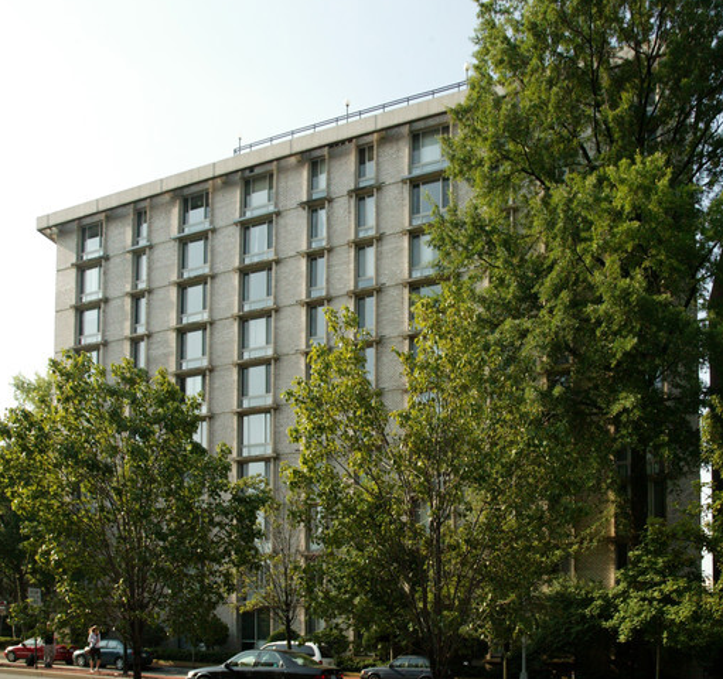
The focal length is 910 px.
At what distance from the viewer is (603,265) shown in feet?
86.7

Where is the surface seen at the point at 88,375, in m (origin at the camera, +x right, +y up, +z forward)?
(-5.37, -0.71, 18.08)

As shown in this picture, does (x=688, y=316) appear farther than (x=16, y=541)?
No

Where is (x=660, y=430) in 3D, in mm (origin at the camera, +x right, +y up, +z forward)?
(7998, -2445, 24313)

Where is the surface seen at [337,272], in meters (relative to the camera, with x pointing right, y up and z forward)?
(-1.11, 3.10, 42.41)

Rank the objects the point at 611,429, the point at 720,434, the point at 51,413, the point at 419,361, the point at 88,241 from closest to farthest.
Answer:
the point at 419,361
the point at 51,413
the point at 720,434
the point at 611,429
the point at 88,241

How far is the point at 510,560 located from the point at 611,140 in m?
17.7

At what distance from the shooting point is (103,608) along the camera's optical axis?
17084 millimetres

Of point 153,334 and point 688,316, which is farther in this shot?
point 153,334

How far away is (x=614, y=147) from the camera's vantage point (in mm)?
26679

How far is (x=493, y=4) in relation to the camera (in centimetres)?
2820

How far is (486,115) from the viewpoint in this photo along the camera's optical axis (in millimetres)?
27003

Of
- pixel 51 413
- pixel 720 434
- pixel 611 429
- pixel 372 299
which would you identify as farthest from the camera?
pixel 372 299

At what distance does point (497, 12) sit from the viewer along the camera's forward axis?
28204mm

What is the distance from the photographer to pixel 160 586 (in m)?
17.5

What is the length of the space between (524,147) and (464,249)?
11.6 ft

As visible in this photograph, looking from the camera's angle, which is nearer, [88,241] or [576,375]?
[576,375]

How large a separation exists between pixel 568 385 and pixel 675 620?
272 inches

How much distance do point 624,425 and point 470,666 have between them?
1167cm

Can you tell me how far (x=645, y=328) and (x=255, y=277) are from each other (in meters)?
25.1

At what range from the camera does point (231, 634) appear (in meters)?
41.2

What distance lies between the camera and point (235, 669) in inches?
902

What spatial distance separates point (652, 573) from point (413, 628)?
41.9 ft
